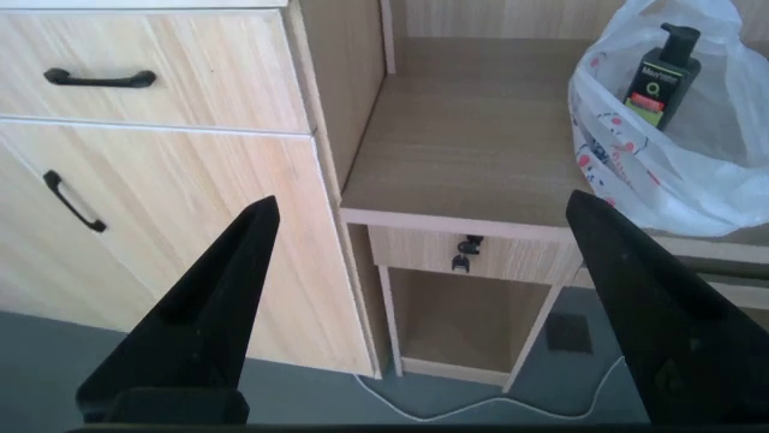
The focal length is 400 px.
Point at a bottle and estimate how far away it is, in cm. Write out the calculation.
Position in the image: (668, 67)
Edge pixels: (642, 58), (688, 85)
Apparent size = √((688 − 642)² + (85 − 58)²) = 53 px
Real size ≈ 6.2 cm
Distance = focal length × real size ÷ apparent size = 400 × 6.2 ÷ 53 = 46.8 cm
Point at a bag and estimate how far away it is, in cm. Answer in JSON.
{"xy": [681, 178], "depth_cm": 36.7}
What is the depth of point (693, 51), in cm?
49.5
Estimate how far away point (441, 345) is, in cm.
91.8
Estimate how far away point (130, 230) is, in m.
0.613
